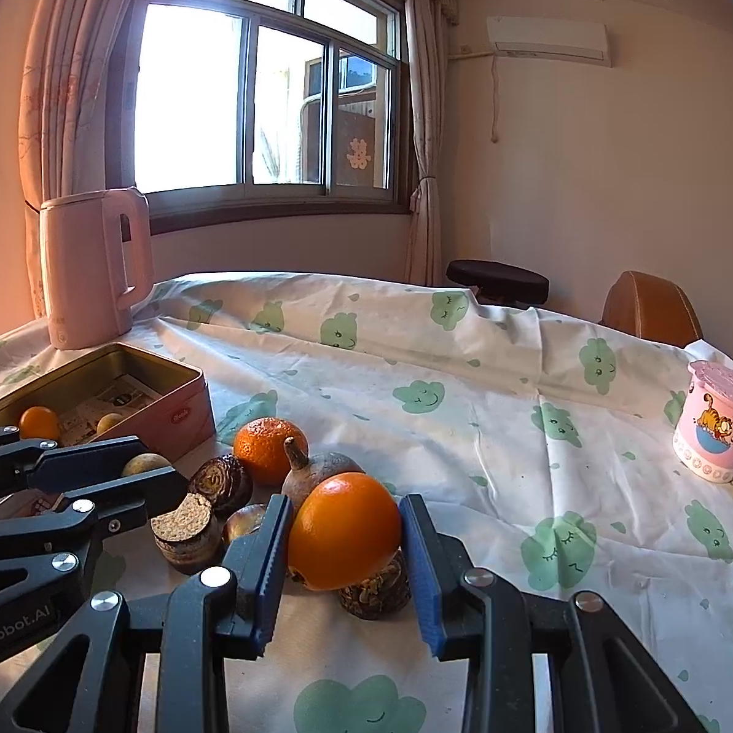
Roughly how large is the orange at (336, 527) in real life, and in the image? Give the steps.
Real size ≈ 3.0 cm
Edges: (307, 498), (379, 570)
Apparent size = √((379 − 307)² + (570 − 498)²) = 102 px
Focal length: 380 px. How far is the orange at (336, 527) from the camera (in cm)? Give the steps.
Depth = focal length × real size / apparent size = 380 × 3.0 / 102 = 11.2 cm
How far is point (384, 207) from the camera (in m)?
1.96
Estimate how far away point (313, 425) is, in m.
0.28
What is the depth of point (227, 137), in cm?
120.2
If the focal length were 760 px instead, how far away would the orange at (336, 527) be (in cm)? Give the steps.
Depth = focal length × real size / apparent size = 760 × 3.0 / 102 = 22.4 cm
